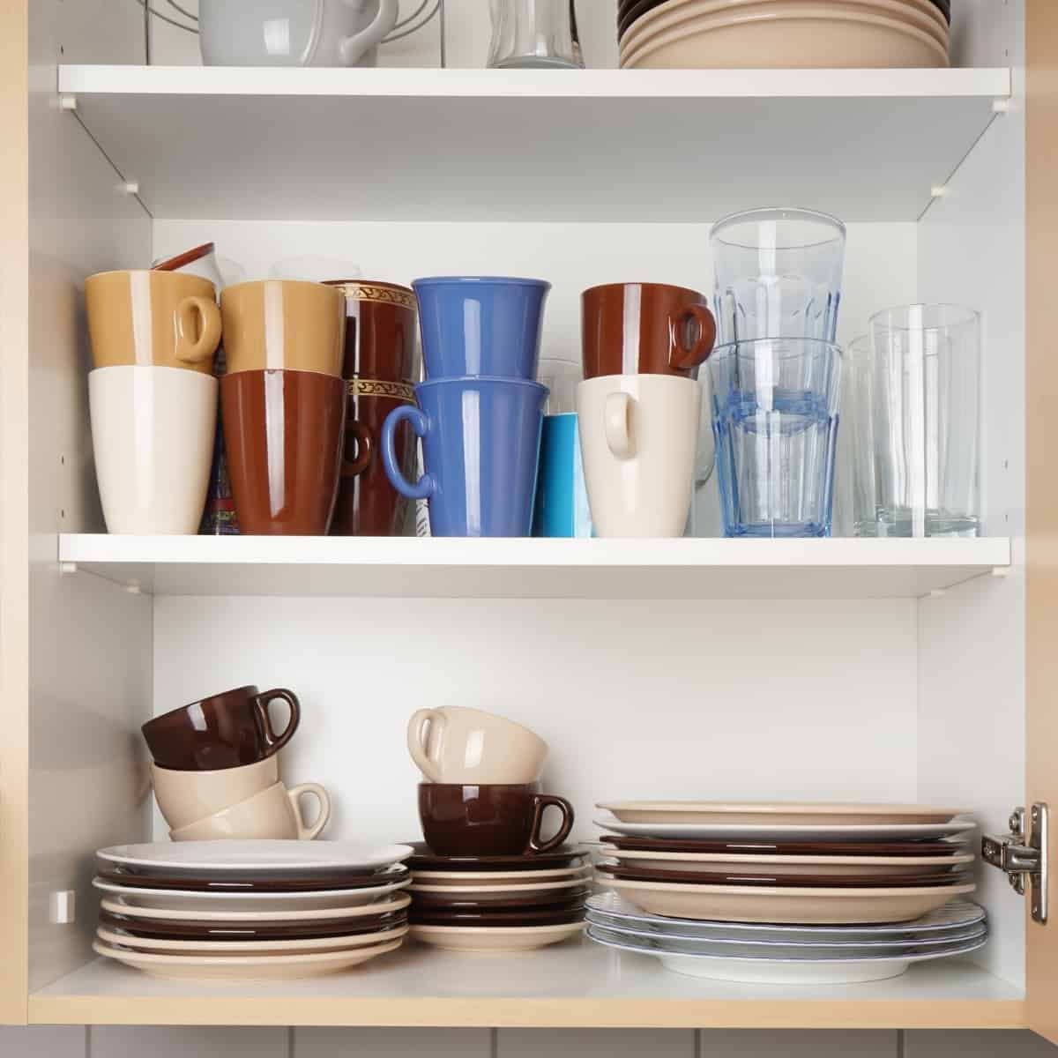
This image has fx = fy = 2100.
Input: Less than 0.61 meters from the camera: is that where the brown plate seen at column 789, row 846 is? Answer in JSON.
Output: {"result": false}
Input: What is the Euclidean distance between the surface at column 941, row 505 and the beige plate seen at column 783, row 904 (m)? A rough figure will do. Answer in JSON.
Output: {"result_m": 0.3}
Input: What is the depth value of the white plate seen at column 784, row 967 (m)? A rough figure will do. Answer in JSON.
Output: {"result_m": 1.3}
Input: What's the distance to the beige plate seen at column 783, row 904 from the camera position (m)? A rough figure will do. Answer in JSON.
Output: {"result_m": 1.3}
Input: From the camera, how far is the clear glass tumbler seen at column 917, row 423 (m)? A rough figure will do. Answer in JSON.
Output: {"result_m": 1.4}
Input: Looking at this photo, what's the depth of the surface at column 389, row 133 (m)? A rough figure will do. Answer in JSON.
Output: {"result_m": 1.4}
